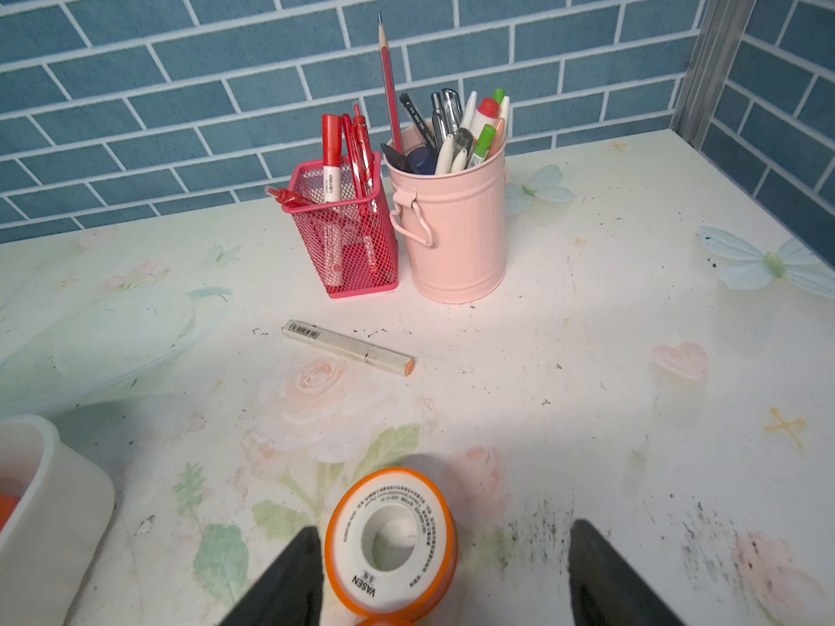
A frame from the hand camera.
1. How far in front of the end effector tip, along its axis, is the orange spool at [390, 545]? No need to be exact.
8 cm
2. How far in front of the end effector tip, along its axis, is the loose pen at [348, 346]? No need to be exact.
21 cm
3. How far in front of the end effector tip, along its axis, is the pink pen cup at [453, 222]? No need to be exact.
22 cm
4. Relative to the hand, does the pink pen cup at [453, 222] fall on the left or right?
right
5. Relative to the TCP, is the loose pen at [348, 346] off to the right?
no
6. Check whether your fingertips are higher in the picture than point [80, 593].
yes
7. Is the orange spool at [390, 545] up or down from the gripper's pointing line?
down
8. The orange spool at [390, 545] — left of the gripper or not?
yes
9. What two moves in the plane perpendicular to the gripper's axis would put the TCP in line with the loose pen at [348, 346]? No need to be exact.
8 cm to the left, 6 cm down
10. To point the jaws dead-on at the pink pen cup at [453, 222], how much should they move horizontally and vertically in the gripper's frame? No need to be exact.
1 cm to the right, 4 cm up
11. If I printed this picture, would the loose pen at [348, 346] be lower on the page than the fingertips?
no
